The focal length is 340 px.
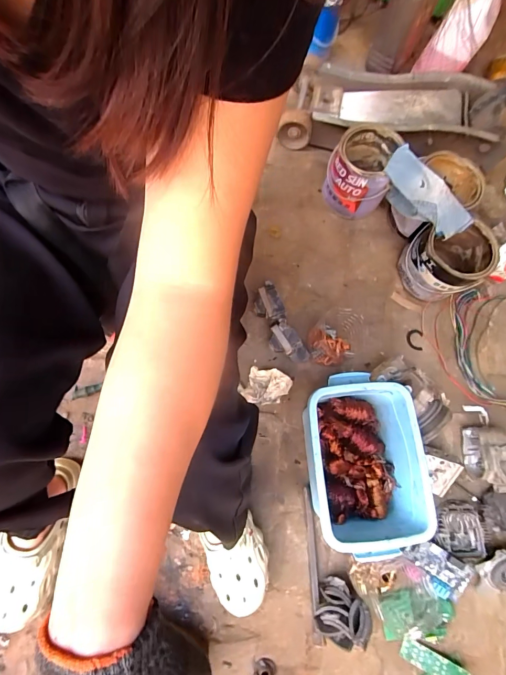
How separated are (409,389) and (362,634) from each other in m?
0.431

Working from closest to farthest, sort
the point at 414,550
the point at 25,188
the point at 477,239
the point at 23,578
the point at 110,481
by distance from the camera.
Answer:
the point at 110,481, the point at 25,188, the point at 23,578, the point at 414,550, the point at 477,239

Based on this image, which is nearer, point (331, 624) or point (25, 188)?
point (25, 188)

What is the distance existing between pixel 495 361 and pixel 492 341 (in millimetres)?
51

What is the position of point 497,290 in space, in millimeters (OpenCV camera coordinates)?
(652, -125, 910)

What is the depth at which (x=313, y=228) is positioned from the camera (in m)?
0.924

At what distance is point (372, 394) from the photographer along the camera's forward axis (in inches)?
27.49

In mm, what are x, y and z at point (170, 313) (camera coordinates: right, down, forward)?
(-59, -17, 245)

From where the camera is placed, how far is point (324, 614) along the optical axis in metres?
0.629

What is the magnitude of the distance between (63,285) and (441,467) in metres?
0.756

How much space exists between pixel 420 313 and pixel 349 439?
1.318ft

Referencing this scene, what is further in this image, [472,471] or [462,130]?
[462,130]

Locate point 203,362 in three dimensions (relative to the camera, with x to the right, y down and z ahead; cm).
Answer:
(-3.6, 1.8, 25.4)

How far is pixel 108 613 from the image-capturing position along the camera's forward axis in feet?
0.561

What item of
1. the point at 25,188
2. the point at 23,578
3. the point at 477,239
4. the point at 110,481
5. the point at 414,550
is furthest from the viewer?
the point at 477,239

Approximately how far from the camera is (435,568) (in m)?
0.678

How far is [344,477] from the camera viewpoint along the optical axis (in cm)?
67.4

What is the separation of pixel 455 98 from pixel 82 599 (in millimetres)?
1195

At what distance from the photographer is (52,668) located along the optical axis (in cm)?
16.8

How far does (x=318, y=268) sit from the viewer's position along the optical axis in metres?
0.880

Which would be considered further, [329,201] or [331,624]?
[329,201]

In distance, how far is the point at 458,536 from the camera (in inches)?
27.54

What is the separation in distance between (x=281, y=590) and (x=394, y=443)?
361 mm
